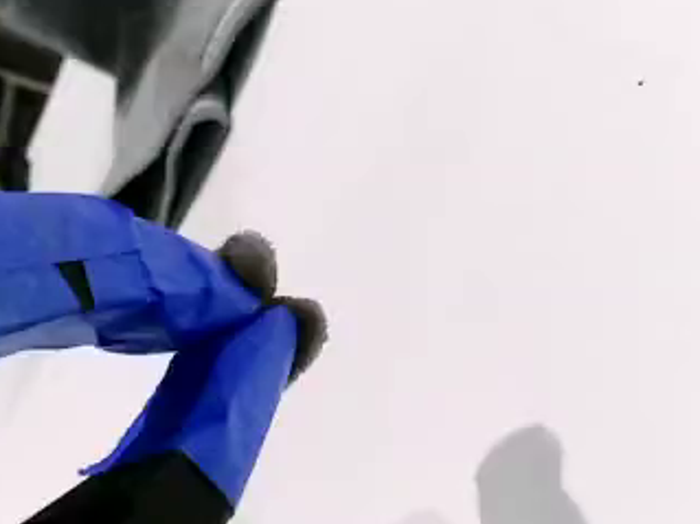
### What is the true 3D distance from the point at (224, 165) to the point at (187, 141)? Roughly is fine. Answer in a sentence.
The vector from the point at (224, 165) to the point at (187, 141) has a length of 60 mm.

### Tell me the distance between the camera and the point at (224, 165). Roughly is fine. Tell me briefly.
The camera depth at the point at (224, 165) is 370 mm.

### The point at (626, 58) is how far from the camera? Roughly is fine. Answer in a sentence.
Along the camera's viewing axis, the point at (626, 58) is 178 mm out.

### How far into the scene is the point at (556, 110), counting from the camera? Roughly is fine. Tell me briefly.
The depth of the point at (556, 110) is 192 mm.

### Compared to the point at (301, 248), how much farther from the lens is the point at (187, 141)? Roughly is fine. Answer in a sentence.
The point at (187, 141) sits deeper in the scene than the point at (301, 248), by 141 mm.

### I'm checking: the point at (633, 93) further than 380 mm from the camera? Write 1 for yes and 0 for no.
0

